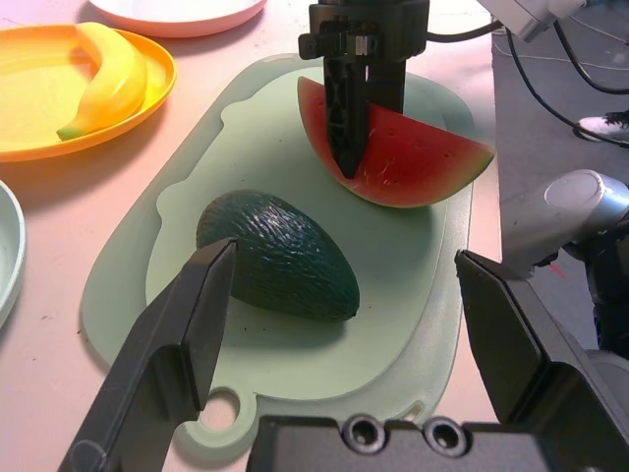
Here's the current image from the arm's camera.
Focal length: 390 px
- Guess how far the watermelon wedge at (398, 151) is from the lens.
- The camera is 0.218 metres from the watermelon wedge at (398, 151).
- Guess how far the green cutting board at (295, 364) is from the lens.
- The camera is 0.193 metres from the green cutting board at (295, 364).
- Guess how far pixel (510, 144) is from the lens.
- The camera is 1.617 metres from pixel (510, 144).
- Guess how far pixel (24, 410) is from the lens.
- The camera is 0.185 metres from pixel (24, 410).
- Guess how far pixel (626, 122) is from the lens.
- The camera is 1.588 metres from pixel (626, 122).
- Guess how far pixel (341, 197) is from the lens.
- The camera is 0.265 metres from pixel (341, 197).
